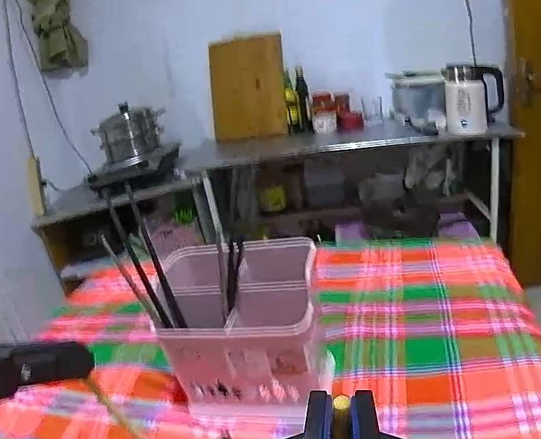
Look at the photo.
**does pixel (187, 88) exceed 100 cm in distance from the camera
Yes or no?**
Yes.

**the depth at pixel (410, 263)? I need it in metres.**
Maybe 0.608 m.

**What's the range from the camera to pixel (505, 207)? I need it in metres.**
I'd say 1.504 m.

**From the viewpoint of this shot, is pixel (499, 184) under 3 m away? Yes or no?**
Yes.

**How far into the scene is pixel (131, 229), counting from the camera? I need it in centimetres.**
I'd estimate 164.8 cm.

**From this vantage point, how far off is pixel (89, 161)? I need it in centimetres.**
I'd estimate 191.4 cm.

